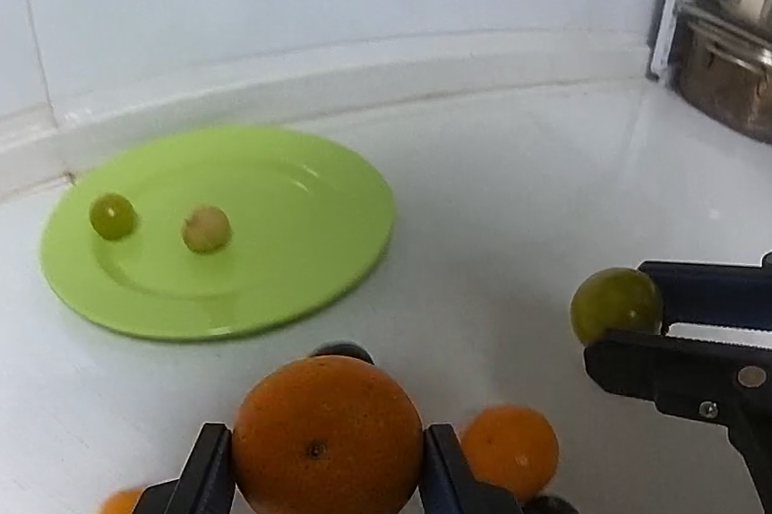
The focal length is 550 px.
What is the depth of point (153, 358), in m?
0.27
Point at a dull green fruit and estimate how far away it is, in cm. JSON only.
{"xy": [613, 298], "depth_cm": 13.6}
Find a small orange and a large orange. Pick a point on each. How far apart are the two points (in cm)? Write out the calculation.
Small orange: pixel (509, 443), depth ≈ 19.2 cm
Large orange: pixel (324, 435), depth ≈ 10.1 cm
Gap across the image ≈ 7.4 cm
Depth gap = 19.2 − 10.1 = 9.1 cm
Distance = √(gap across the image² + depth gap²) = √(7.4² + 9.1²) = 11.7 cm
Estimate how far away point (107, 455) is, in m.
0.22
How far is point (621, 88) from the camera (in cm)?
58.1
